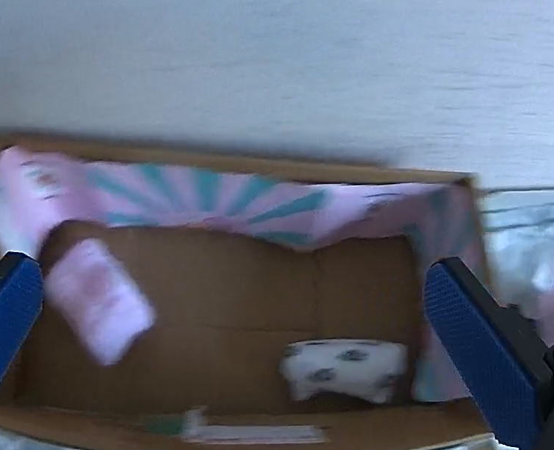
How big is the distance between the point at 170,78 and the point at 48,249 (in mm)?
186

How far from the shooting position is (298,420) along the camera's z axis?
0.299 meters

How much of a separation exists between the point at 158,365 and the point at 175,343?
2.2 cm

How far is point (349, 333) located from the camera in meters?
0.354

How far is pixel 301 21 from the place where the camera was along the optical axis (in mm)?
220

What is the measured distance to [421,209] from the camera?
1.153 feet

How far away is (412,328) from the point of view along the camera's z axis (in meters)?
0.355

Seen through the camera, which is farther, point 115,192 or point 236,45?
point 115,192

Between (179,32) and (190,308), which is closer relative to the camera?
(179,32)

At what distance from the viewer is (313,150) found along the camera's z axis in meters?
0.318

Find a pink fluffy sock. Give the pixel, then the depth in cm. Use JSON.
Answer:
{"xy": [101, 305], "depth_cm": 32.3}

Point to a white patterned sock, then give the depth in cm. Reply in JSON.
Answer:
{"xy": [342, 368], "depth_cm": 33.0}

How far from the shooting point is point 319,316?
14.19 inches

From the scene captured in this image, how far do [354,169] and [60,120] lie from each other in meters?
0.202

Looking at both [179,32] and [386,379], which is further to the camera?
[386,379]

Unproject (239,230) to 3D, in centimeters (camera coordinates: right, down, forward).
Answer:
(-3.0, 0.4, 36.6)

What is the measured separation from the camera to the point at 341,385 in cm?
32.9

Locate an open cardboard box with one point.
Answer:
[235, 431]

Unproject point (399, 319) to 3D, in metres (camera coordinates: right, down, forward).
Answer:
(0.100, 0.079, 0.358)

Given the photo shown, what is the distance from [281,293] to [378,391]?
111 mm
